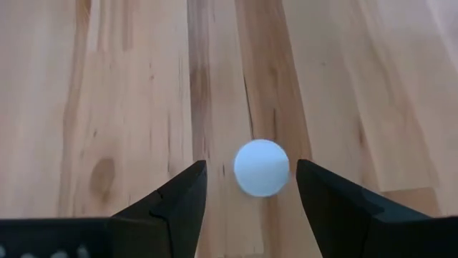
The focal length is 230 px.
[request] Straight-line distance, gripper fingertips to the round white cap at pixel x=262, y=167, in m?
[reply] 0.003 m
